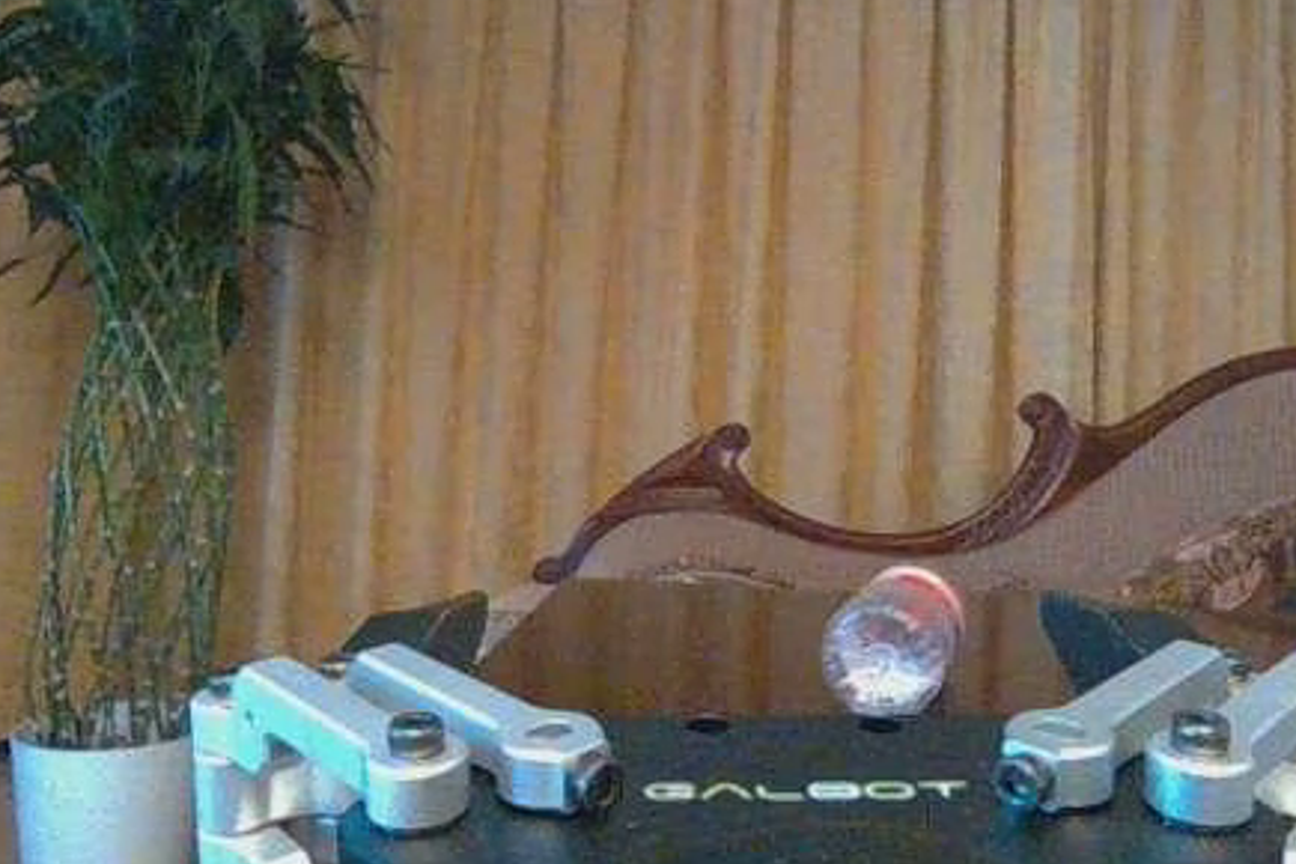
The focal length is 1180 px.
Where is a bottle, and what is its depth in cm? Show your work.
Pixel: (892, 639)
Endpoints: (836, 614), (948, 670)
Size in the image = √((948 - 836)² + (670 - 614)²) = 125 px
Actual size ≈ 6.3 cm
Distance from the camera = focal length × actual size / size in the image = 1180 × 6.3 / 125 = 59.5 cm
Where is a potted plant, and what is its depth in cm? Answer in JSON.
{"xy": [150, 67], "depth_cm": 195.0}
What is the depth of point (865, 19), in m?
2.699
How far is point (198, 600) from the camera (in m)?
2.099
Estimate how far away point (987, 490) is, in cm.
259.7
